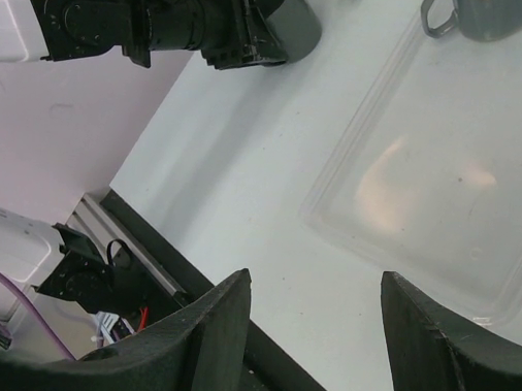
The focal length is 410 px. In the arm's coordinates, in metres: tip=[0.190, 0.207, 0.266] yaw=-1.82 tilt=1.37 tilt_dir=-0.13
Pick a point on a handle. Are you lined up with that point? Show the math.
Handle: at (435, 33)
Spot straight below the gripper: (464, 361)
Offset right in the picture ≈ 0.030 m, after correcting for the viewing angle (in raw pixels, the point is left of the landing spot)
Offset up in the picture ≈ 0.368 m
Picture right, in the arm's axes = (cos(yaw), sin(yaw)) = (cos(-1.82), sin(-1.82)) = (-0.247, -0.969)
Picture up, in the arm's axes = (-sin(yaw), cos(yaw)) = (0.969, -0.247)
Move = offset right × picture right + offset up × picture up = 0.030 × (-0.247, -0.969) + 0.368 × (0.969, -0.247) = (0.349, -0.120) m
New position = tip + move = (0.190, 0.207) + (0.349, -0.120) = (0.539, 0.087) m
Distance to move = √(0.349² + (-0.120)²) = 0.369 m
Lined up (within 0.02 m)? 0.369 ≥ 0.02, so no
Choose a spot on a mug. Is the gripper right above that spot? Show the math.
Mug: at (491, 10)
Spot straight below the gripper: (464, 361)
Offset right in the picture ≈ 0.090 m
Offset up in the picture ≈ 0.322 m
Picture right, in the arm's axes = (cos(yaw), sin(yaw)) = (cos(-1.82), sin(-1.82)) = (-0.247, -0.969)
Picture up, in the arm's axes = (-sin(yaw), cos(yaw)) = (0.969, -0.247)
Move = offset right × picture right + offset up × picture up = 0.090 × (-0.247, -0.969) + 0.322 × (0.969, -0.247) = (0.290, -0.167) m
New position = tip + move = (0.190, 0.207) + (0.290, -0.167) = (0.480, 0.040) m
Distance to move = √(0.290² + (-0.167)²) = 0.335 m
Lined up (within 0.02 m)? 0.335 ≥ 0.02, so no
